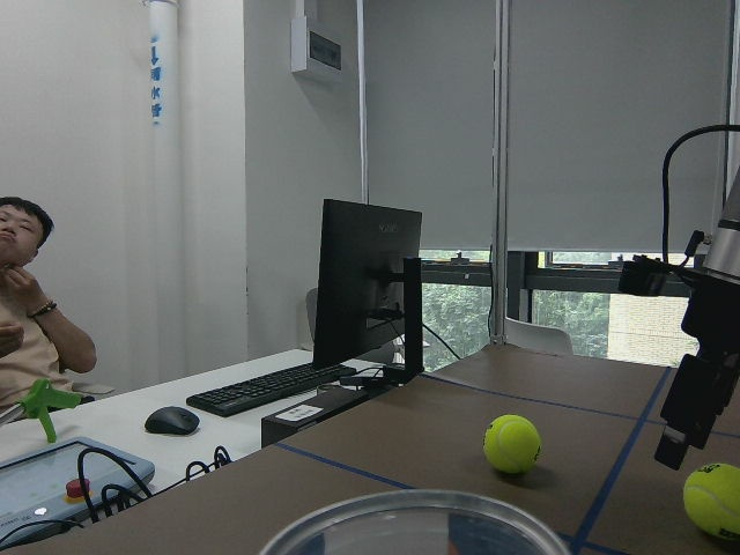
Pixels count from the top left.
What's the distance to the spot at pixel 305,53 from the camera position? Round it.
Answer: 250 centimetres
What's the distance to the spot at pixel 572,453 from the camera position? Round it.
Answer: 70 centimetres
What's the distance to the spot at pixel 652,396 from the camera position? Round it.
Answer: 95 centimetres
What's the distance to the spot at pixel 574,527 from the camera position? Round it.
Answer: 53 centimetres
